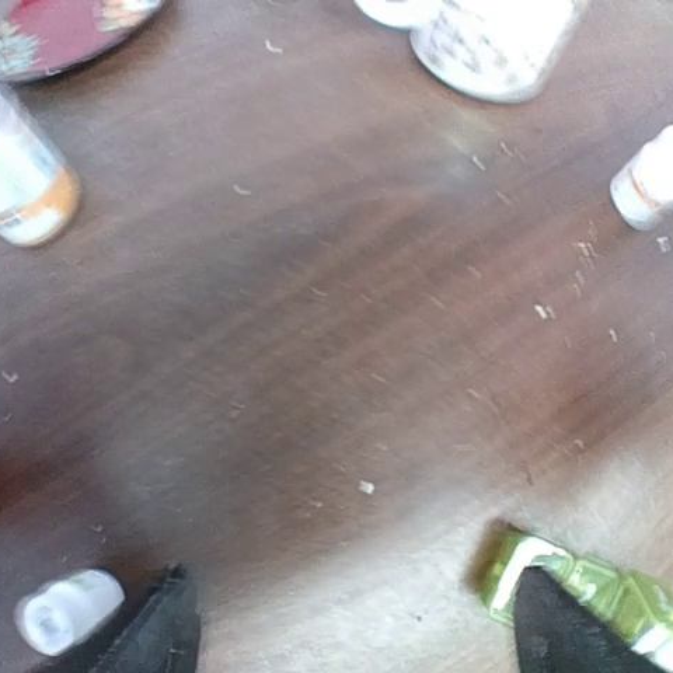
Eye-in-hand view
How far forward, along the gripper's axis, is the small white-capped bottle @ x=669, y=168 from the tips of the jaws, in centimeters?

15.5 centimeters.

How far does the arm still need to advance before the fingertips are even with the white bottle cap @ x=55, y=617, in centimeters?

2.0 centimeters.

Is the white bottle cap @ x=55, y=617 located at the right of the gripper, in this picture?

Nope.

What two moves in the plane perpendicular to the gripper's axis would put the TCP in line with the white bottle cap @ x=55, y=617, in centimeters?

Left by 11.8 centimeters; down by 6.7 centimeters.

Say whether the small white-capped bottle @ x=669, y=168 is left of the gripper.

Nope.

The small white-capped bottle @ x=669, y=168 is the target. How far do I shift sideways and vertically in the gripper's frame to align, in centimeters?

Right by 16.1 centimeters; up by 9.2 centimeters.

